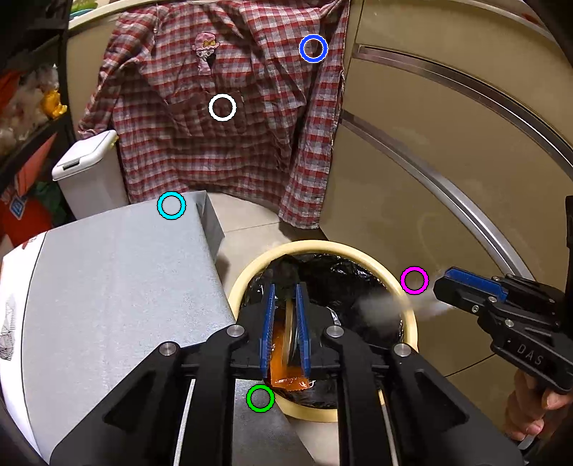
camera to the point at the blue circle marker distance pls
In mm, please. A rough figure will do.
390
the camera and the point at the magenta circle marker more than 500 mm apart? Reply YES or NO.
NO
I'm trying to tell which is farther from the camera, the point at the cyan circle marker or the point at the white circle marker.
point at the white circle marker
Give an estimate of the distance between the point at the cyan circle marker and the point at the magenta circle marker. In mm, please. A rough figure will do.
469
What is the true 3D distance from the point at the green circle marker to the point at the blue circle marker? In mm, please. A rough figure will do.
648
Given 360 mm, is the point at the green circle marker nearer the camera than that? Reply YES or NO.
YES
